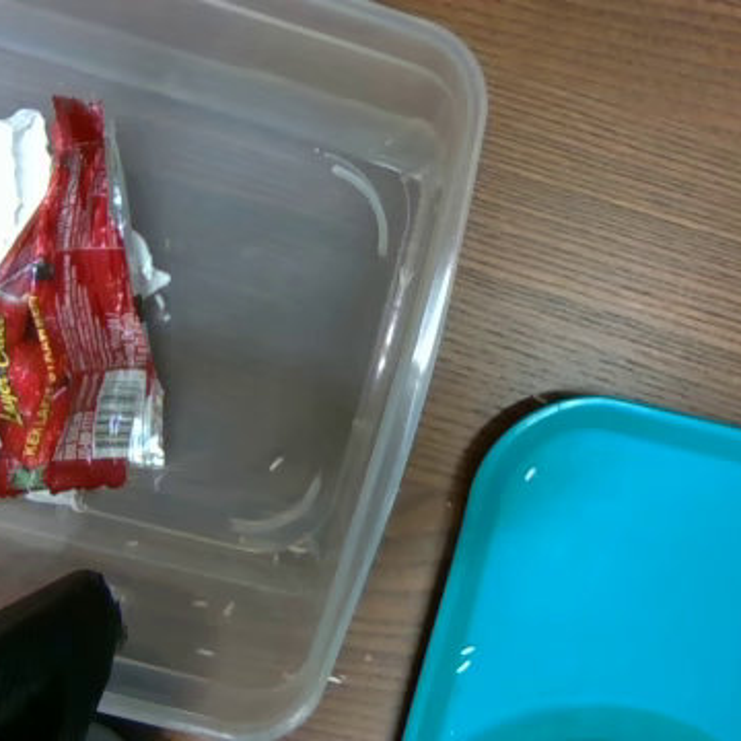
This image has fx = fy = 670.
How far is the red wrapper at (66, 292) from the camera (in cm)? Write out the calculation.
True span: about 13.0 cm
Edges: (42, 488), (90, 104)
Apparent span = sqrt((90 - 42)^2 + (488 - 104)^2) = 387 px
Depth = focal length * true span / apparent span = 670 * 13.0 / 387 = 22.5 cm
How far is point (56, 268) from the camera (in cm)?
22.2
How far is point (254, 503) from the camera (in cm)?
26.7
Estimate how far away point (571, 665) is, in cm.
27.4
